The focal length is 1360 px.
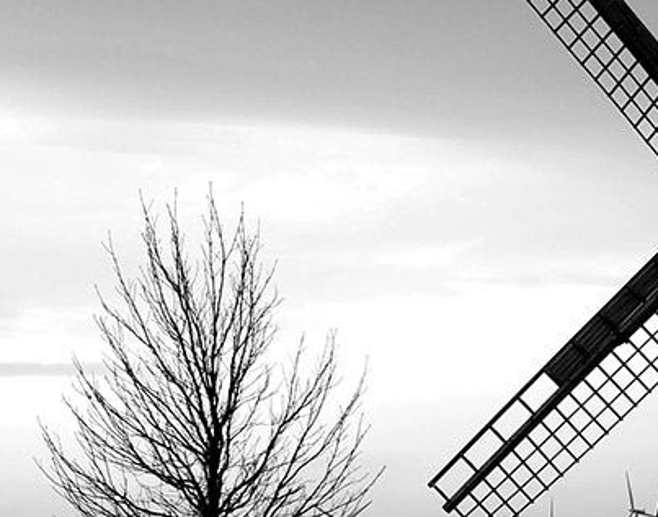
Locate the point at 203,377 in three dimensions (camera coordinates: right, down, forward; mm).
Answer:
(-2363, 2244, 25369)

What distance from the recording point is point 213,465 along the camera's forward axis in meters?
25.0

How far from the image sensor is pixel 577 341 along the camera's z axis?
32802mm

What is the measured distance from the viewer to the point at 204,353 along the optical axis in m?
25.5

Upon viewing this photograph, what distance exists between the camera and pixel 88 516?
2543 centimetres

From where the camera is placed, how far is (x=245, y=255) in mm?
26228

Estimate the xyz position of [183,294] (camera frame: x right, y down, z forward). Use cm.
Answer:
(-275, 69, 2567)

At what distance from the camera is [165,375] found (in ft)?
83.3

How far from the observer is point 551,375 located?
32817 millimetres

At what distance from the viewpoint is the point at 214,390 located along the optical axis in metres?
25.3

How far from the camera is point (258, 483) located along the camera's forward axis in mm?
25368
